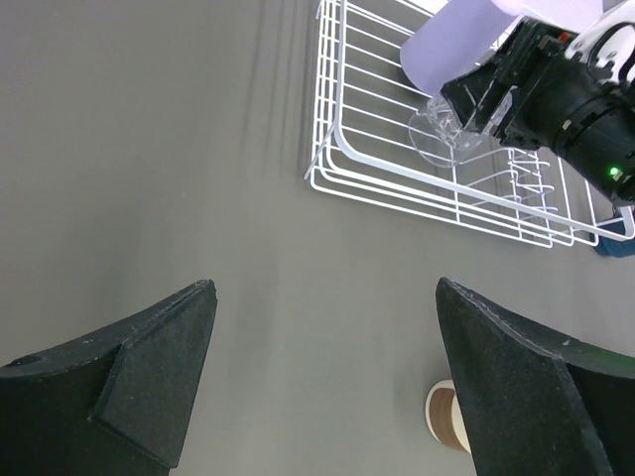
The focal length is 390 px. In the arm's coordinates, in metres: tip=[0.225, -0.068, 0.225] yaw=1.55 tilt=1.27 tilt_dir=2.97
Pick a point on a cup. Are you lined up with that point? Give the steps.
Cup: pixel (446, 417)
Going straight down, the gripper lands at: (218, 341)
Offset right in the image ≈ 0.213 m
Offset up in the image ≈ -0.064 m
Image right, in the arm's axes = (cos(yaw), sin(yaw)) = (cos(1.55), sin(1.55)) = (0.021, 1.000)
Image up, in the arm's axes = (-sin(yaw), cos(yaw)) = (-1.000, 0.021)
Move = offset right × image right + offset up × image up = 0.213 × (0.021, 1.000) + (-0.064) × (-1.000, 0.021) = (0.068, 0.212) m
Target = tip + move = (0.225, -0.068) + (0.068, 0.212) = (0.293, 0.144) m
Distance to move = √(0.068² + 0.212²) = 0.223 m
Lined up (within 0.02 m)? 0.223 ≥ 0.02, so no
